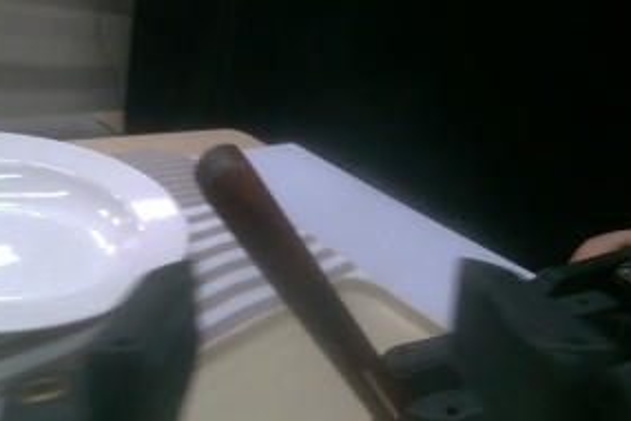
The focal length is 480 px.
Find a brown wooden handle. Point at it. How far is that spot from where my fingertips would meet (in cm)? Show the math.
Where the fingertips would meet: at (320, 298), depth ≈ 11.4 cm
Brown wooden handle: at (231, 185), depth ≈ 9.0 cm
Forward = object depth − fingertip depth = 9.0 − 11.4 = -2.4 cm
Right of the fingertips ≈ -1.9 cm
Down from the fingertips ≈ -2.3 cm
Straight-line distance = √(forward² + right² + down²) = √((-2.4)² + (-1.9)² + (-2.3)²) = 3.8 cm
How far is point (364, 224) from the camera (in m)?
0.486
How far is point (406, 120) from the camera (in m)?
0.811
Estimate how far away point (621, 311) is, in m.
0.162
